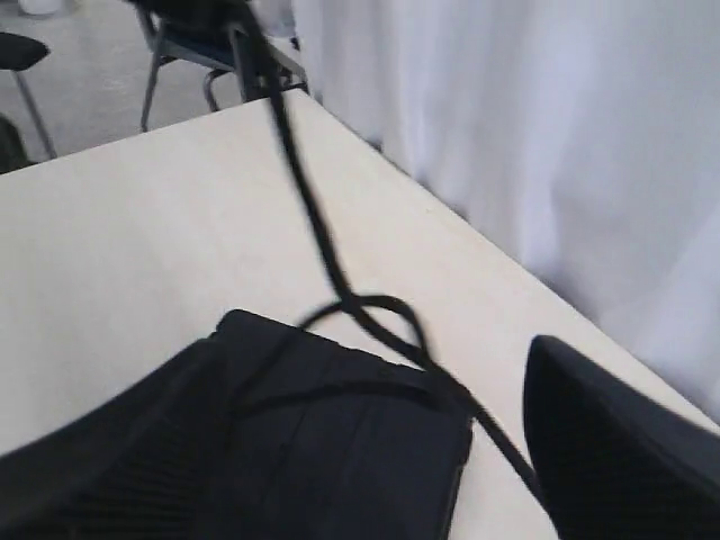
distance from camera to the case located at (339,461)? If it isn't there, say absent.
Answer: 37.1 cm
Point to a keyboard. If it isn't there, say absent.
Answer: absent
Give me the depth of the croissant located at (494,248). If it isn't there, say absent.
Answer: absent
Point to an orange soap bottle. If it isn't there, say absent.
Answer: absent
